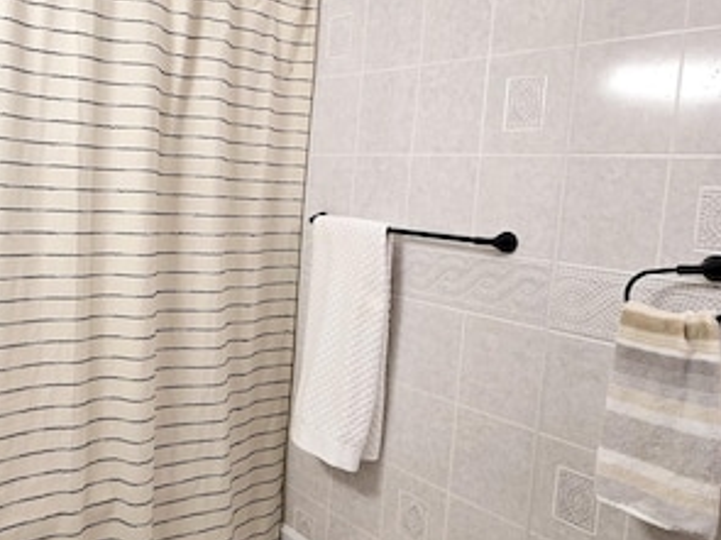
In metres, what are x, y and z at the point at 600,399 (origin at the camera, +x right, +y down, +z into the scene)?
(0.46, 0.26, 1.45)

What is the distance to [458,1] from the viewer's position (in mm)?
1626

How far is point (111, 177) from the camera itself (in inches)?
59.1

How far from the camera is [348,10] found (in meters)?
1.85

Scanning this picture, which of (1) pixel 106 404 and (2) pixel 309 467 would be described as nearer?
(1) pixel 106 404

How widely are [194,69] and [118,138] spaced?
31 centimetres

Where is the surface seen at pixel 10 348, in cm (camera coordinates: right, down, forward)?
(-82, 19, 136)

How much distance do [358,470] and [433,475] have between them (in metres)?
0.24

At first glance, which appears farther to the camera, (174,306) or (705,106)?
(174,306)

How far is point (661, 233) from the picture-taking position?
1.37 meters

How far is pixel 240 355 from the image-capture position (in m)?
1.92

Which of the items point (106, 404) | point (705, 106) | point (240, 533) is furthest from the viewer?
point (240, 533)

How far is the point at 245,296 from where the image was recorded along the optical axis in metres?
1.90

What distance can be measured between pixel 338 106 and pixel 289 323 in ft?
2.28

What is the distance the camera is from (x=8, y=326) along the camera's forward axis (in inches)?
53.1

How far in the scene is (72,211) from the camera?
1405 millimetres

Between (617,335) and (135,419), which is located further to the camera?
(135,419)

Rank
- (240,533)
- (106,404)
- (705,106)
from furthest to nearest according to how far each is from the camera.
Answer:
(240,533)
(106,404)
(705,106)

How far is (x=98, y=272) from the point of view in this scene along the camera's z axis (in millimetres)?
1511

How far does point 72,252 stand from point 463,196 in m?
0.96

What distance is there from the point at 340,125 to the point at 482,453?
3.14ft

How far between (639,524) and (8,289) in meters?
1.41

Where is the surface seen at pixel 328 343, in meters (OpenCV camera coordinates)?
(-0.11, 0.20, 1.81)
